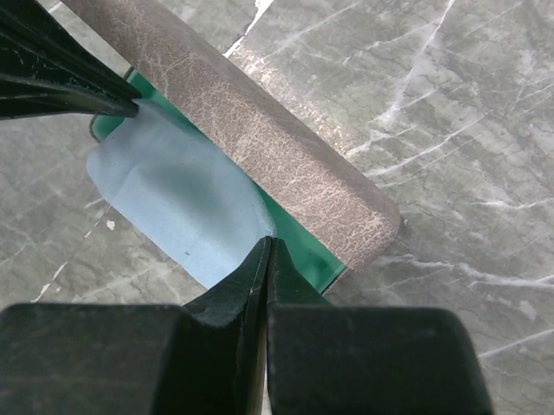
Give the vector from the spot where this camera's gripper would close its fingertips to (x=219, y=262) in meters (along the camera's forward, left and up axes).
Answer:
(0.025, 0.027, -0.011)

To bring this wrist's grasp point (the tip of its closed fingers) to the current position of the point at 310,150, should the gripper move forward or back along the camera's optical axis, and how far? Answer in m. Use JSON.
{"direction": "back", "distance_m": 0.052}

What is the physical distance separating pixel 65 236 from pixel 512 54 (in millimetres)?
274

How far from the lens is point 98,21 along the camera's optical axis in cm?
11.5

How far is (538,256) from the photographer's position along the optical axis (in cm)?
15.2

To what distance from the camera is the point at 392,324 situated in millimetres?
33

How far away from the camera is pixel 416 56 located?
0.165 m

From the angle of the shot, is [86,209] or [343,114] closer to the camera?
[343,114]

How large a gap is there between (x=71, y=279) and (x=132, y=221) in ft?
0.230

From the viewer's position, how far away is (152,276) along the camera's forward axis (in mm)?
205

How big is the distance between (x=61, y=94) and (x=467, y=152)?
0.184m

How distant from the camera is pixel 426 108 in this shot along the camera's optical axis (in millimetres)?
165

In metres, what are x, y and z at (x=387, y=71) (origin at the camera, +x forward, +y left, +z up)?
(0.169, -0.052, 0.067)

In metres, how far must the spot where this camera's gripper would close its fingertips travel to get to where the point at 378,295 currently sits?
0.063

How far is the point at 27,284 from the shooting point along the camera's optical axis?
232 mm

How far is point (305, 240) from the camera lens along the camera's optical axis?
167 mm

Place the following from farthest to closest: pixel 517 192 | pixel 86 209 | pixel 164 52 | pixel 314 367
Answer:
pixel 86 209, pixel 517 192, pixel 164 52, pixel 314 367

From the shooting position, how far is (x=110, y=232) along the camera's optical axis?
0.214m

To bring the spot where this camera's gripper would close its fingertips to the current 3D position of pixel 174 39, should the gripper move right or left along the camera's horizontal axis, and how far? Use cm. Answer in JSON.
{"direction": "left", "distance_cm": 2.9}

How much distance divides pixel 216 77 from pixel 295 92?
8.7 cm

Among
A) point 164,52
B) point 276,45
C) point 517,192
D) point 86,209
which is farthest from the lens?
point 86,209

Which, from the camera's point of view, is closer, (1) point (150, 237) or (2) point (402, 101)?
(2) point (402, 101)

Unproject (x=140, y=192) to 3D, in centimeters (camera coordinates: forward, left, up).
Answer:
(18.5, 7.8, 0.7)

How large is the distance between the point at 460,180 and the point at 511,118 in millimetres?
35

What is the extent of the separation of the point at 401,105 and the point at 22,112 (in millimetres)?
177

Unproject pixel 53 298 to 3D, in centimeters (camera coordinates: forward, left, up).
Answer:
(22.6, 15.5, -6.3)

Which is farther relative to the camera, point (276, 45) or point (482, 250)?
point (276, 45)
